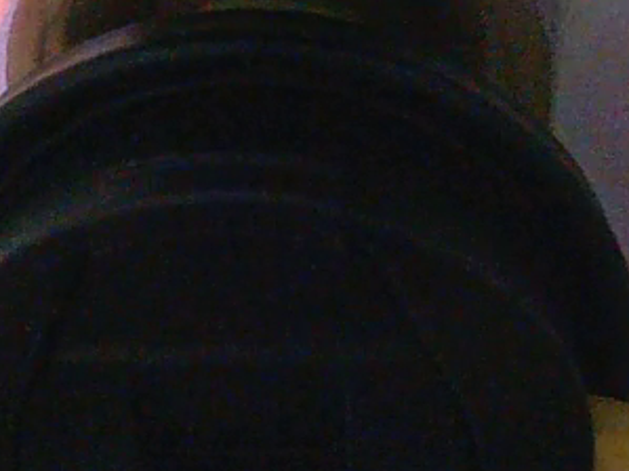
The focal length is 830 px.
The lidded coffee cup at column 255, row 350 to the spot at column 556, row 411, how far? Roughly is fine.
28 mm
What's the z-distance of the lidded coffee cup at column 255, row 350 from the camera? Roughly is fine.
75 mm
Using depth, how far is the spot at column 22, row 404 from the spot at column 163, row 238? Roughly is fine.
23 mm
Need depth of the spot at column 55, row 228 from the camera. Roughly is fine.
68 mm
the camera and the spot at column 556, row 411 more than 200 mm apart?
no
